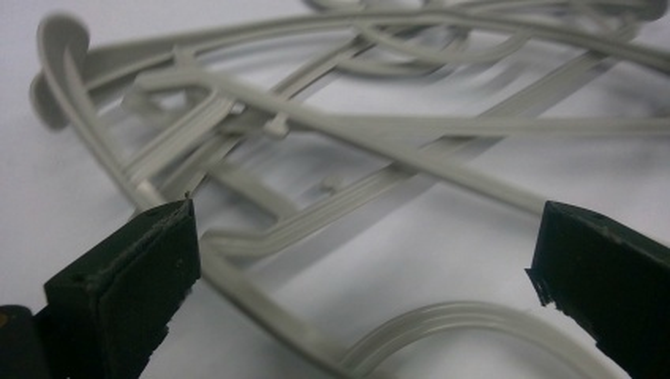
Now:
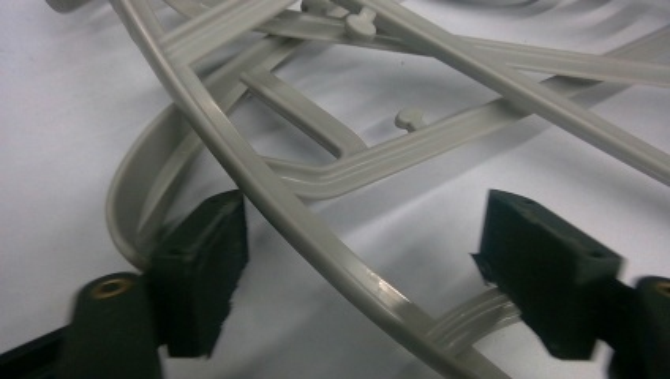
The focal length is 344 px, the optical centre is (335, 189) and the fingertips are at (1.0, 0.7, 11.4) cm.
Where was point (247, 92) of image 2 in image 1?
[205, 177]
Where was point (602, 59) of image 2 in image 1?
[476, 120]
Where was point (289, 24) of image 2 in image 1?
[233, 123]
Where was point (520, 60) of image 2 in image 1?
[408, 130]
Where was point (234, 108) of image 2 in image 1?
[197, 190]
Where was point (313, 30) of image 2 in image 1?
[252, 125]
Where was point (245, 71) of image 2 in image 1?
[203, 162]
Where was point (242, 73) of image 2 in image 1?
[200, 163]
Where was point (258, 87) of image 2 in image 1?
[212, 173]
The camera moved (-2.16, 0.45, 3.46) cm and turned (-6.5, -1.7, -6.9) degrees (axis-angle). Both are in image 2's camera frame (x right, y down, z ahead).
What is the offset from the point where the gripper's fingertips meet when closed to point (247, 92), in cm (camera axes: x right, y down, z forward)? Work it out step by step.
Match in image 1: (205, 177)
Lens distortion: small
With the camera's turn undone = (205, 177) rotated by (6.5, 1.7, 6.9) degrees = (220, 123)
Parallax in y = 123 - 92 = 31 px
Pixels from centre = 123 - 189 = -66 px
Depth = (focal length * move down - pixels from centre * move ahead) / parallax = (344 * 0.45 - (-66) * 3.46) / 31 = (154.8 - (-228.36)) / 31 = 383.16 / 31 = 12.4 cm
Right of the camera = (x - centre x) * depth / focal length = (247 - 335) * 12.4 / 344 = -3.2 cm
Down from the camera = (y - centre y) * depth / focal length = (92 - 189) * 12.4 / 344 = -3.5 cm
From the fingertips = (right, down, depth) - fingertips = (-3.2, -3.5, 12.4) - (1.0, 0.7, 11.4) = (-4.2, -4.2, 1.0) cm
If I closed now, would that point be between the fingertips? no
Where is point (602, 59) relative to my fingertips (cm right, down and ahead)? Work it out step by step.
Match in image 1: (476, 120)
Lens distortion: small
With the camera's turn undone = (476, 120) rotated by (6.5, 1.7, 6.9) degrees = (502, 96)
Parallax in x = 502 - 602 = -100 px
Pixels from centre = 502 - 335 = 167 px
Depth = (focal length * move right - pixels from centre * move ahead) / parallax = (344 * (-2.16) - 167 * 3.46) / (-100) = (-743.04 - 577.82) / (-100) = -1320.86 / (-100) = 13.2 cm
Right of the camera ~ 10.4 cm
Down from the camera ~ -5.1 cm
From the fingertips = (right, down, depth) - fingertips = (10.4, -5.1, 13.2) - (1.0, 0.7, 11.4) = (9.4, -5.8, 1.8) cm
If I closed now, would that point be between the fingertips? no
